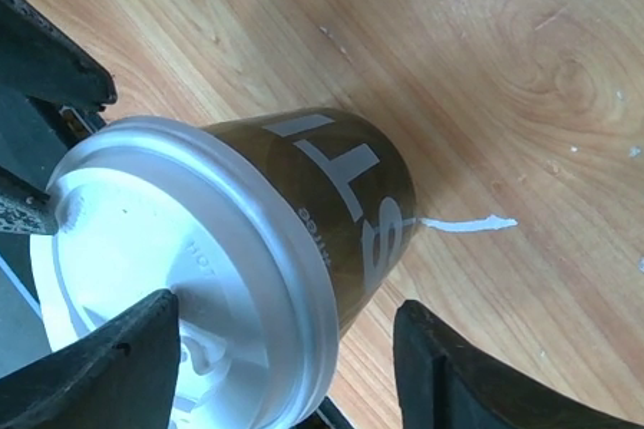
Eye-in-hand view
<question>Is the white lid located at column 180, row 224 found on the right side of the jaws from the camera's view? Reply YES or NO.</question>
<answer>NO</answer>
